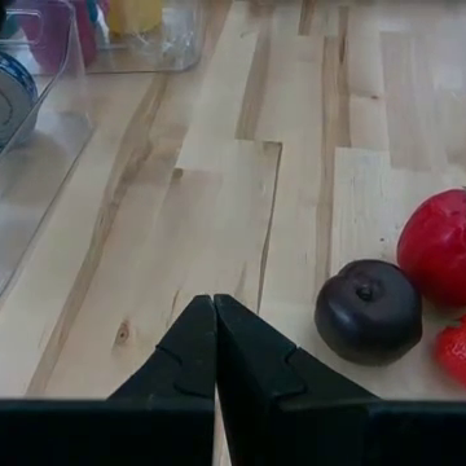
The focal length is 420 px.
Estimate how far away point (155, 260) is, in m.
0.307
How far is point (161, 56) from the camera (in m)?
0.467
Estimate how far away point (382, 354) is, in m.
0.220
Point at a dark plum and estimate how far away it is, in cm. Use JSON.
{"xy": [366, 308], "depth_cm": 22.1}
